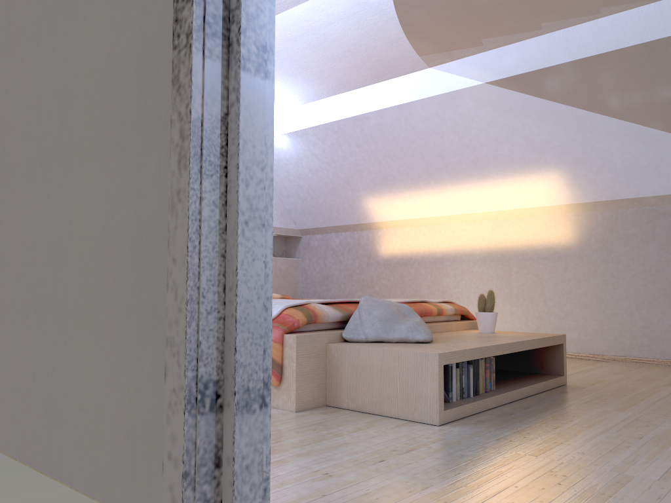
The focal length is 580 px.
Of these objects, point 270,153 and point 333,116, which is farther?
point 333,116

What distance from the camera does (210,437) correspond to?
1.10m

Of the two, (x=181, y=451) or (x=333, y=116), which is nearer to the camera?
(x=181, y=451)

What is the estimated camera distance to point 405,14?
12.5 ft

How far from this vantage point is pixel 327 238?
22.4 ft

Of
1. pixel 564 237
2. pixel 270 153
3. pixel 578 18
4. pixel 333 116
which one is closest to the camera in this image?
pixel 270 153

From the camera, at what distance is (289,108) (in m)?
5.79

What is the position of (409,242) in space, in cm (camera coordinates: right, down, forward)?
(78, -9, 607)

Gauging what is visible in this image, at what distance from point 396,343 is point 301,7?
2.25 meters

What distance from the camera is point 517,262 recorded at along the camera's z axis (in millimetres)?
5282

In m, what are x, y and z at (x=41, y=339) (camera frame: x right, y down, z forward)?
(-0.96, 0.29, 1.90)

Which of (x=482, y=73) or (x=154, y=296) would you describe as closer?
(x=154, y=296)

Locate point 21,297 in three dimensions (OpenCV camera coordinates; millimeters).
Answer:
(-1096, 161, 2028)

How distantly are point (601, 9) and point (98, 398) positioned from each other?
3.74m

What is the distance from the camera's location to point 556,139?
15.1 feet

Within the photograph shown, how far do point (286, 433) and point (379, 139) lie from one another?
12.1 feet

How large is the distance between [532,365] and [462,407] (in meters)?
1.27

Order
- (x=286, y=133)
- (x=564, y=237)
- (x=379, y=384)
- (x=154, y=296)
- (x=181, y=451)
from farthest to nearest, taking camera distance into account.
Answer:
(x=286, y=133), (x=564, y=237), (x=379, y=384), (x=154, y=296), (x=181, y=451)

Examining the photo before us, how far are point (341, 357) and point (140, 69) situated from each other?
1.70 metres

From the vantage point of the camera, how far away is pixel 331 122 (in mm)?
5647

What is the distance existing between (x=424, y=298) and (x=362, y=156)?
156 cm

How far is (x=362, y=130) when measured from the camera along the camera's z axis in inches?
217

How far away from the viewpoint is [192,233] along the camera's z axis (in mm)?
1091
